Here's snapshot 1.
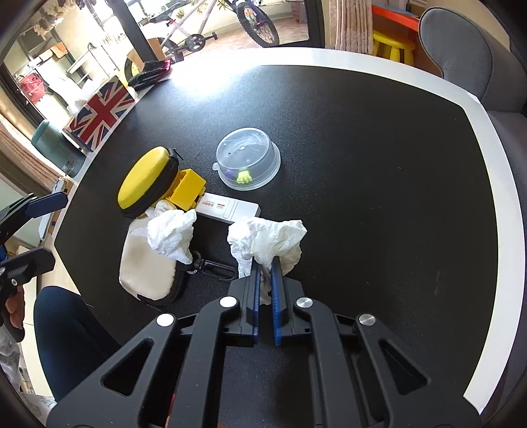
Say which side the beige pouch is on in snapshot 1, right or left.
left

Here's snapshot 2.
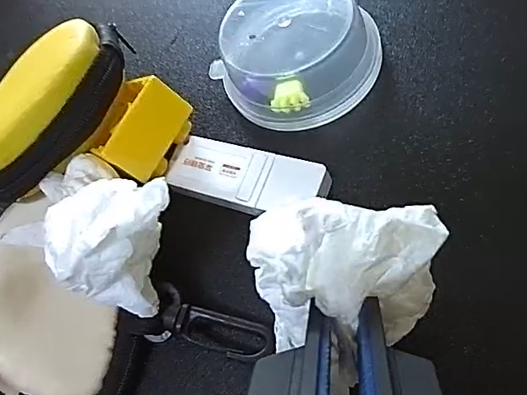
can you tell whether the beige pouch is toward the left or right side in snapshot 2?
left

